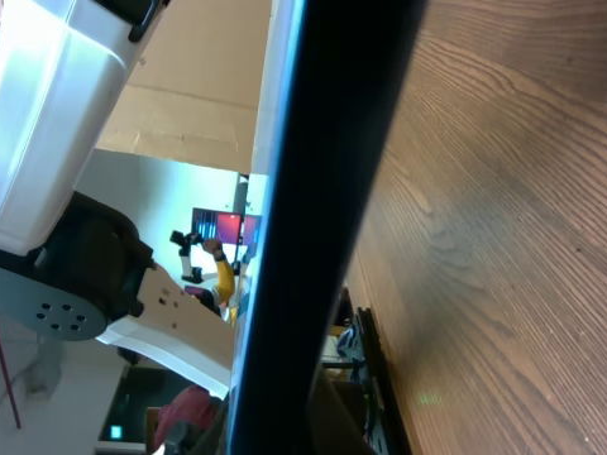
- Give me the range from the camera to point (473,242).
1. 185 mm 2. 371 mm
- 2.
- Depth reading at point (511,255)?
1. 319 mm 2. 1364 mm 3. 660 mm 4. 154 mm
- 1.
- Say which is more distant from the camera: point (526,297) or point (472,282).
1. point (526,297) 2. point (472,282)
- 2.
- How distant is point (511,255) from point (30,176)?
1. 514 mm 2. 215 mm 3. 332 mm
- 3.
